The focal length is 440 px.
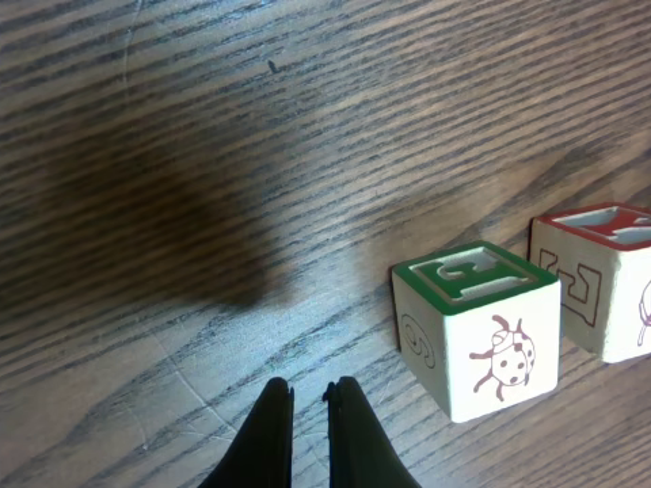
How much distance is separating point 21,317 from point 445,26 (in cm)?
12.1

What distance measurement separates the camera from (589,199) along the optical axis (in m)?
0.13

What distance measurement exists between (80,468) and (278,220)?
0.09m

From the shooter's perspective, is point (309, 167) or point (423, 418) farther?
point (423, 418)

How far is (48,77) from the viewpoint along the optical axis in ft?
0.28

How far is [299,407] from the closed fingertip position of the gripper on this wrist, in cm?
3.7

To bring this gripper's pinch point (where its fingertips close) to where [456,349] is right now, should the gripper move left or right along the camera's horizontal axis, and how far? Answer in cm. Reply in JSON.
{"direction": "right", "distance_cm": 3.4}

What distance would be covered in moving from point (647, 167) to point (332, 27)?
104mm

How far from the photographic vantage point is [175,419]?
0.12 metres

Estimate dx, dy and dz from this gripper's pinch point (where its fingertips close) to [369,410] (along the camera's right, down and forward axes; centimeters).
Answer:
(1.3, -0.5, -1.9)

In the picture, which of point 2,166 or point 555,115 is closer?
point 2,166

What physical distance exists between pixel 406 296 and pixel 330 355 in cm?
3.0

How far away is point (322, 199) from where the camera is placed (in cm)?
11.0

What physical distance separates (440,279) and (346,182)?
0.03 meters

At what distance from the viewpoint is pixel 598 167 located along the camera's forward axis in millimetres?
129

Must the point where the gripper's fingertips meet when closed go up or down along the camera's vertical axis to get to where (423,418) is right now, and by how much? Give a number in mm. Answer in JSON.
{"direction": "down", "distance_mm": 22}

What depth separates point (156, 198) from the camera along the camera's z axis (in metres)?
0.10

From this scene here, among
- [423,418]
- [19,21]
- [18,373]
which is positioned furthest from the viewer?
[423,418]

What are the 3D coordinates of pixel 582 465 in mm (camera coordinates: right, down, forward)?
(99, 86, 173)

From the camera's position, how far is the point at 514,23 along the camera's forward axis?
4.28 inches

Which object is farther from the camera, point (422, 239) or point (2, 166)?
point (422, 239)

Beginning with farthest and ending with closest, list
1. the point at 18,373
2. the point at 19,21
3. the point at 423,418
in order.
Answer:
the point at 423,418, the point at 18,373, the point at 19,21

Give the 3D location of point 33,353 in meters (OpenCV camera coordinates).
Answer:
(-0.071, 0.027, 0.103)

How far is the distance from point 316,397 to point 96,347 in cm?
6.2

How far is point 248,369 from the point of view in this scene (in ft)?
0.39

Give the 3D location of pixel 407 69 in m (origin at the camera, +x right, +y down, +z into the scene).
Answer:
(0.019, -0.041, 0.105)

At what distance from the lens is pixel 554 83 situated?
117 mm
